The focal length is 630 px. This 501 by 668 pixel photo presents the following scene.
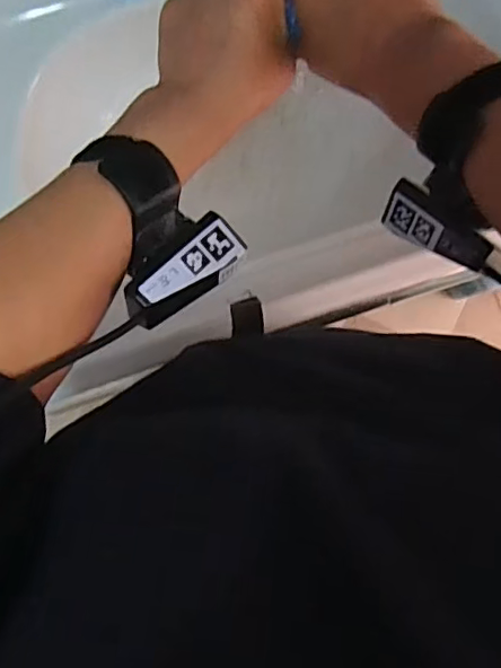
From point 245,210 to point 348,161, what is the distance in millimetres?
133

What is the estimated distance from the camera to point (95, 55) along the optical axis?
630 mm

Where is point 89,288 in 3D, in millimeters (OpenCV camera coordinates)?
(-77, -23, 306)

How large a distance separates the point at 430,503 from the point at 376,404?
6.2 centimetres

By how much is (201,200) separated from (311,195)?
132mm

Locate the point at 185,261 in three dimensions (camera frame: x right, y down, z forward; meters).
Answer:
(-0.034, -0.039, 0.335)

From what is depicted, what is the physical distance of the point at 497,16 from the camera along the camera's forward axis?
0.64 metres

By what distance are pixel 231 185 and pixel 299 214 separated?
88mm

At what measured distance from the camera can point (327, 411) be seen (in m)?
0.38

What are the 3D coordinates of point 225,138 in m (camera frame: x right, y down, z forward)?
(-0.015, -0.117, 0.371)

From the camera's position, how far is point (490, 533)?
0.33 m

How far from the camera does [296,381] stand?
0.38 m

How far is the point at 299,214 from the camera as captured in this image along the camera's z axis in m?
0.75

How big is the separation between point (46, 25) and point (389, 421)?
0.52 m

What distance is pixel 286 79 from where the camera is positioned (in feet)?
1.32

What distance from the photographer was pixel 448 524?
343mm

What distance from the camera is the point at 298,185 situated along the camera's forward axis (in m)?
0.74

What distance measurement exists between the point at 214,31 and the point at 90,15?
1.067ft
